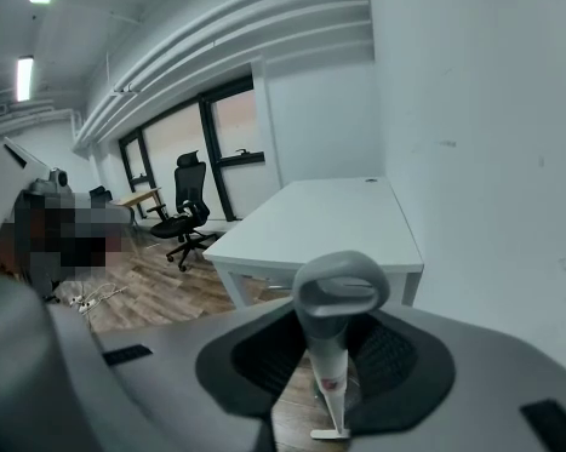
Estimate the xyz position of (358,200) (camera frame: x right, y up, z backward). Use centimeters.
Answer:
(30.5, 10.2, -69.8)

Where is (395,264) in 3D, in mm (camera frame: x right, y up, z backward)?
(237, -90, -343)

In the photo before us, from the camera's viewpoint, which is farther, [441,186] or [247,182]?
[247,182]

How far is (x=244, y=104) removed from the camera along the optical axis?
1.828m

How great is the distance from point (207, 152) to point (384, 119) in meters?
2.146

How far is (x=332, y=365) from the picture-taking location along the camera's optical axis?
0.103 metres

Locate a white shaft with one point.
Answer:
[330,377]

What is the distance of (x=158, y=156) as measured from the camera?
9.195ft

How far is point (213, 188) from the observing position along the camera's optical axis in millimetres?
2550

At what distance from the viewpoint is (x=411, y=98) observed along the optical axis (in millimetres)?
307

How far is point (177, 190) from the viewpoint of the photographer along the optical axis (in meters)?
2.195

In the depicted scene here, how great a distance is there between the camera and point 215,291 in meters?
1.566

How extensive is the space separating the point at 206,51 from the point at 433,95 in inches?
82.53

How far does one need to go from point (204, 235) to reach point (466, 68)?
2.410m

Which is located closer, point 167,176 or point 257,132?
point 257,132

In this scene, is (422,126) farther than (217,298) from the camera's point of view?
No

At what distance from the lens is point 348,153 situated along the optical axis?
140.2 centimetres

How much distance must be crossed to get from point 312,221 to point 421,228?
1.156 feet
